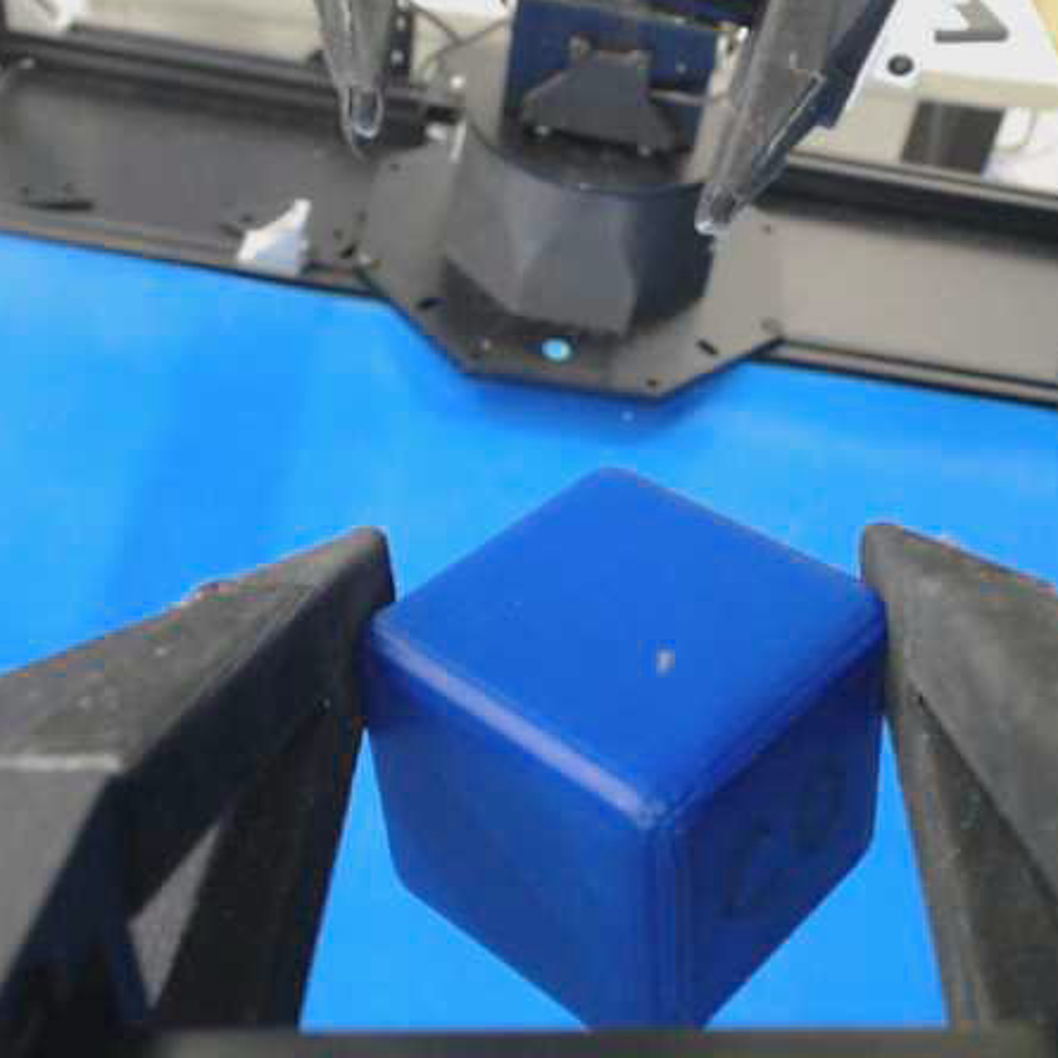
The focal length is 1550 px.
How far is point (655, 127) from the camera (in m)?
0.65
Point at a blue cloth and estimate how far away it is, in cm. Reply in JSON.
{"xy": [110, 429], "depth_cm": 61.8}
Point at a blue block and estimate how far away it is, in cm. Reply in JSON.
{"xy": [624, 707], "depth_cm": 13.5}
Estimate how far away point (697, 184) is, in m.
0.65
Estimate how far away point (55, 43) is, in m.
0.79
